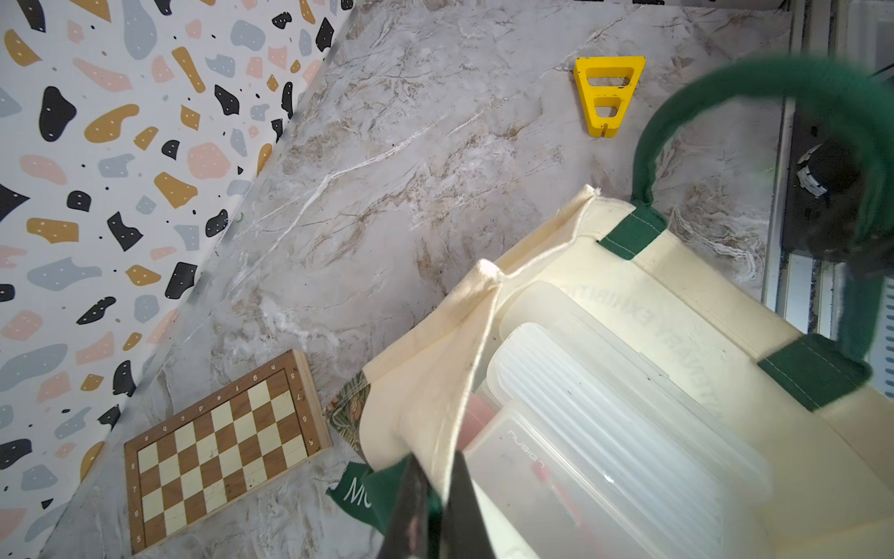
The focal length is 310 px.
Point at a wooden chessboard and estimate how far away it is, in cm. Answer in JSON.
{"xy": [222, 450], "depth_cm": 36.2}
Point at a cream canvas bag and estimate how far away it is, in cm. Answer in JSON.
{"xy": [653, 270], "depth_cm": 24.8}
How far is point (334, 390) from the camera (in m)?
0.40
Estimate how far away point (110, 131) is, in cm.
36.9
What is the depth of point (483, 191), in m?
0.45
